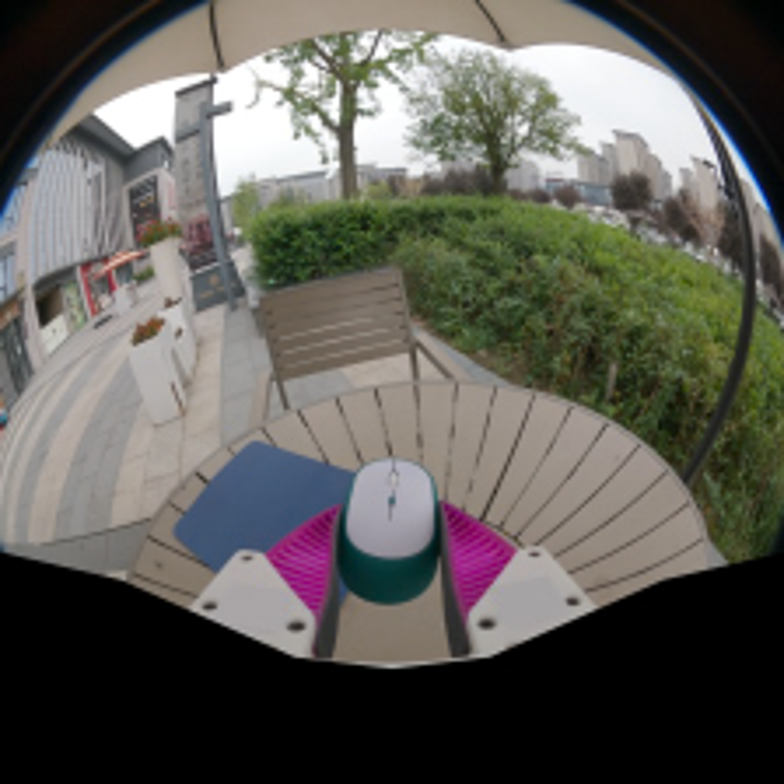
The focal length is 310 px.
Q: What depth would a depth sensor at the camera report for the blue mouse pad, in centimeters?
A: ~35.6 centimeters
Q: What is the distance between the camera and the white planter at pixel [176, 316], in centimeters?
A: ~224.5 centimeters
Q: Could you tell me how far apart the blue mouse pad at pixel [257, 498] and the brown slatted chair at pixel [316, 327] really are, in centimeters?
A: ~67.2 centimeters
